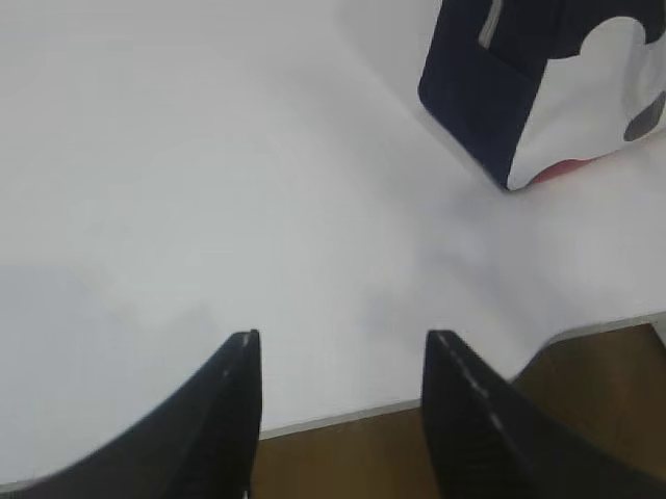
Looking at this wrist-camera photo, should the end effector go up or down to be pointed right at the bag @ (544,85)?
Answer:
up
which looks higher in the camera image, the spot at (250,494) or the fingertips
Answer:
the fingertips
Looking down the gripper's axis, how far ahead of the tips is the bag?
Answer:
0.24 m
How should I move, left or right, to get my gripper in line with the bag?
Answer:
right
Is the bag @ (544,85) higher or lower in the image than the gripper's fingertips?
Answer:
higher
